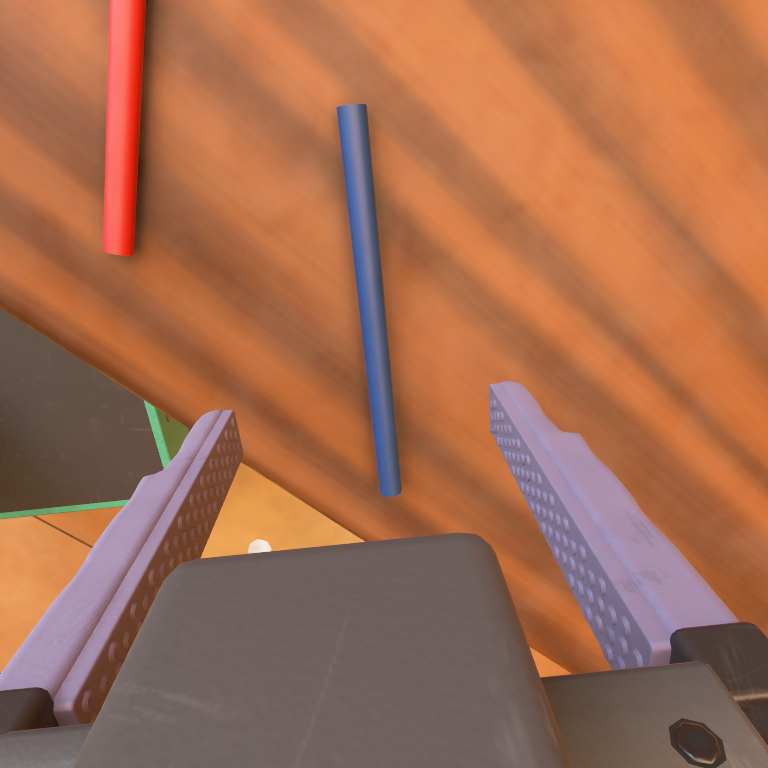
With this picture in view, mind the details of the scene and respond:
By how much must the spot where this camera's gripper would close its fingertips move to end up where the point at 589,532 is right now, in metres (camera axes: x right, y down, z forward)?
(0.044, 0.016, -0.073)

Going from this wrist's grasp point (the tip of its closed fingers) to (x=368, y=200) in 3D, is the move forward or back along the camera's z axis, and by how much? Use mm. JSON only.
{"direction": "forward", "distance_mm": 46}

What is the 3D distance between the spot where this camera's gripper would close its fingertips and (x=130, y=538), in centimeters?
8.0

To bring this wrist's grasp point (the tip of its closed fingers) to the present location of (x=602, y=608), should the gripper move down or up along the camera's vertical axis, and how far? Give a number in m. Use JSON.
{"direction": "down", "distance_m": 0.027}

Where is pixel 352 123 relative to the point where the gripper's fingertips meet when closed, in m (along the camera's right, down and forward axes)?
(-0.006, -0.113, 0.034)

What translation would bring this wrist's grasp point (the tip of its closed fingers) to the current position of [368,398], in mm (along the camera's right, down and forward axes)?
(-1, -4, 91)

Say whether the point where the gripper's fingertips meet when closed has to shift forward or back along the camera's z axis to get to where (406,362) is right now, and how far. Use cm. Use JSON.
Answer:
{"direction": "forward", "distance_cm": 8.4}

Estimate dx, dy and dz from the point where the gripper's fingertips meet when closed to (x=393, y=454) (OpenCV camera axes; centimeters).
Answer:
(1.1, 2.4, 9.1)

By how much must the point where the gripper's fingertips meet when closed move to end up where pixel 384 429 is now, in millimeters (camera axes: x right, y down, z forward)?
(7, 11, 85)

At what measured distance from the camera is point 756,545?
30.5cm

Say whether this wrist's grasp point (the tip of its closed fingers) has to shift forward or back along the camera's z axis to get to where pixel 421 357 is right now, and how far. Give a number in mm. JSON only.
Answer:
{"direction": "forward", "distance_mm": 84}

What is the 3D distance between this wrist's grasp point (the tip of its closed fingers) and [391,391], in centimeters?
8.1

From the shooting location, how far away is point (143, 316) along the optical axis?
23.9 centimetres

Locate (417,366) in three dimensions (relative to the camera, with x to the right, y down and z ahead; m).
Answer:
(0.016, -0.009, 0.254)

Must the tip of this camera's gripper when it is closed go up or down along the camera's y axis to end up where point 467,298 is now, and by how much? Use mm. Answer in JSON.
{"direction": "up", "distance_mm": 51}

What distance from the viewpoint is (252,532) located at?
3.787 ft

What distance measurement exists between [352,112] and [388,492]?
6.87 inches

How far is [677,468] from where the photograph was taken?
28.2 centimetres
